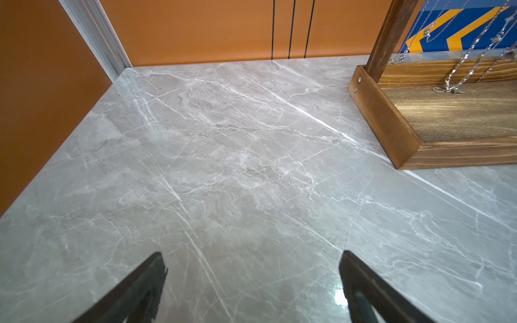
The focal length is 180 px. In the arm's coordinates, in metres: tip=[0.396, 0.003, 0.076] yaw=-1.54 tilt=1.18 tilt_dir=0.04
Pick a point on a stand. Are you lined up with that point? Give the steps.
Stand: pixel (385, 119)
Where the gripper would land, going straight down: (255, 281)
Offset right in the image ≈ 0.156 m
Offset up in the image ≈ 0.146 m
Image right, in the arm's axes = (cos(yaw), sin(yaw)) = (cos(-1.54), sin(-1.54)) = (0.031, -1.000)
Image up, in the arm's axes = (-sin(yaw), cos(yaw)) = (1.000, 0.031)
Move = offset right × image right + offset up × image up = 0.156 × (0.031, -1.000) + 0.146 × (1.000, 0.031) = (0.151, -0.151) m
Target = tip + move = (0.396, 0.003) + (0.151, -0.151) = (0.547, -0.148) m
Length of the move = √(0.151² + (-0.151)²) = 0.214 m
Lined up (within 0.02 m)? 0.214 ≥ 0.02, so no
